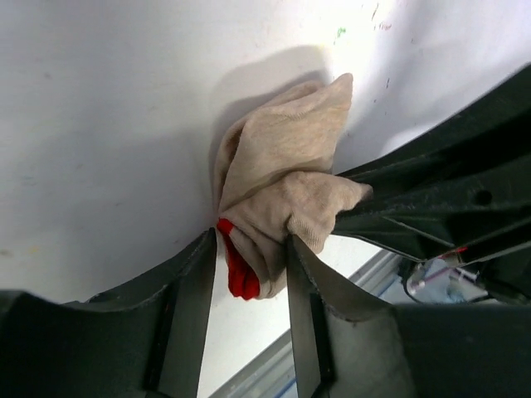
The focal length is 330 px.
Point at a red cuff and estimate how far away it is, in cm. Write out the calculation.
Location: (244, 283)
Edge pixels: (218, 220), (249, 299)
Size in the image = √((249 - 218)² + (299 - 220)²) = 85 px
Actual size ≈ 3.9 cm
Depth = focal length · actual size / size in the image = 330 · 3.9 / 85 = 15.1 cm
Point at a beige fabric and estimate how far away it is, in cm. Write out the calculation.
Location: (275, 191)
Edge pixels: (264, 104), (328, 234)
Size in the image = √((328 - 264)² + (234 - 104)²) = 145 px
Actual size ≈ 6.5 cm
Depth = focal length · actual size / size in the image = 330 · 6.5 / 145 = 14.8 cm
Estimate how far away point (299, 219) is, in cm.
14.5
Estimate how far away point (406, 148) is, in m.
0.167
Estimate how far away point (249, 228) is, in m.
0.145
